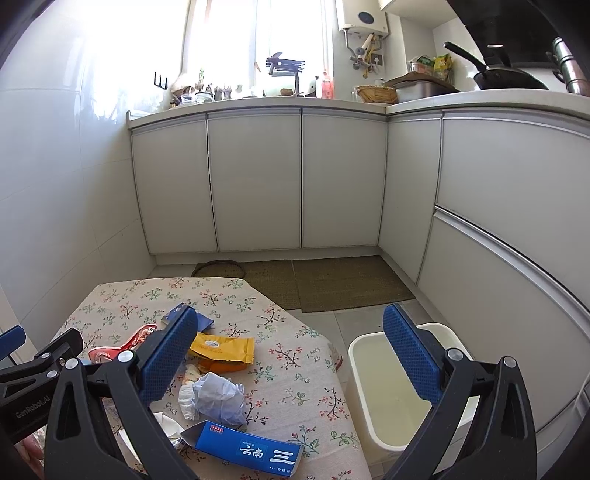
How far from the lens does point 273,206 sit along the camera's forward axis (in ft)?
3.34

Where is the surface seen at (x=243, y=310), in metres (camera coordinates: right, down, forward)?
(-0.097, 0.135, 0.449)

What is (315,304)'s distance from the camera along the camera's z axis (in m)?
0.86

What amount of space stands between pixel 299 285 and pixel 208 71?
5.180ft

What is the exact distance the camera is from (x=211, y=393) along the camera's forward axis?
20.9cm

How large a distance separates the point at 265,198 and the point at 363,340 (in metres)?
0.78

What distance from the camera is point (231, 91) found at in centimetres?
127.7

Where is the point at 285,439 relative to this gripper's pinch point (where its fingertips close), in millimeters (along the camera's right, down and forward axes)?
(-7, 208, 79)

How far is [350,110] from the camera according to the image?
33.68 inches

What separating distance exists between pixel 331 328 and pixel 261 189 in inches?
25.23

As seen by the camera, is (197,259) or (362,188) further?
(197,259)

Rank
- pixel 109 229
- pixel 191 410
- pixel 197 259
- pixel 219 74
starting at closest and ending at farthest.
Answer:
pixel 191 410 → pixel 109 229 → pixel 197 259 → pixel 219 74

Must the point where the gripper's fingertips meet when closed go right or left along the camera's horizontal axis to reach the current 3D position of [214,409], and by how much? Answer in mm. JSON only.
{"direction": "left", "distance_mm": 90}

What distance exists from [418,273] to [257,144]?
840 mm

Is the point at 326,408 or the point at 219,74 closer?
the point at 326,408

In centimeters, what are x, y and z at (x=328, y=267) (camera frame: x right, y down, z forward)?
(18.5, 11.1, 111.4)

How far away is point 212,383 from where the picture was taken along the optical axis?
0.22 metres

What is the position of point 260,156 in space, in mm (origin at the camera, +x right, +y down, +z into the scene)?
(-128, -376, 919)

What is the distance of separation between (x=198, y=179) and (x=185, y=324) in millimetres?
973

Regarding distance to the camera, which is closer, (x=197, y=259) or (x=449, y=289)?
(x=449, y=289)

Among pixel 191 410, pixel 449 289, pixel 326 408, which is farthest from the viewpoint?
pixel 449 289

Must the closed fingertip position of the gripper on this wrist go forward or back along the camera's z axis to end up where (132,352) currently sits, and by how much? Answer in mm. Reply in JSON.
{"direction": "back", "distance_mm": 67}

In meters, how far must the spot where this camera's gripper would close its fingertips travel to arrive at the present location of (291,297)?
0.80

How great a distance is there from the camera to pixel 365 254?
1195 mm

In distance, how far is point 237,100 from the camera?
795 mm

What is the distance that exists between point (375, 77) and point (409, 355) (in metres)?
1.79

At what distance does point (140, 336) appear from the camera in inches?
11.25
